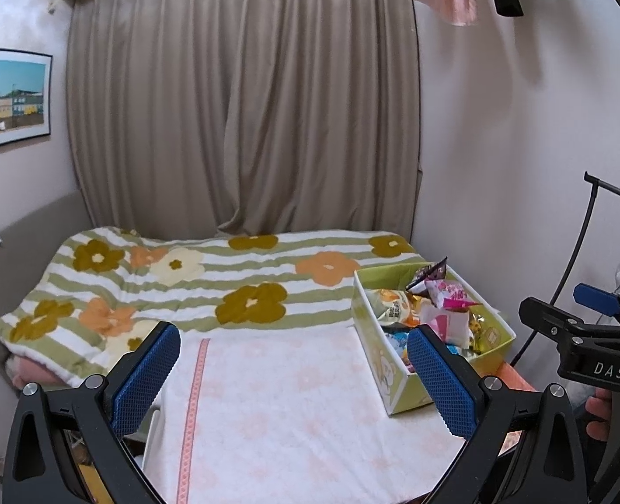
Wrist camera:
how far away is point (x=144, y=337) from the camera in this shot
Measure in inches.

It's about 29.3 inches away.

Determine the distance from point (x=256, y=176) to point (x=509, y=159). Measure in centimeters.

133.3 centimeters or so.

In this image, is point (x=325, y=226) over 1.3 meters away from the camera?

Yep

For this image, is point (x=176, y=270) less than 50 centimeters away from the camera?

Nope

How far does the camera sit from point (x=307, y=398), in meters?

Around 0.436 meters.

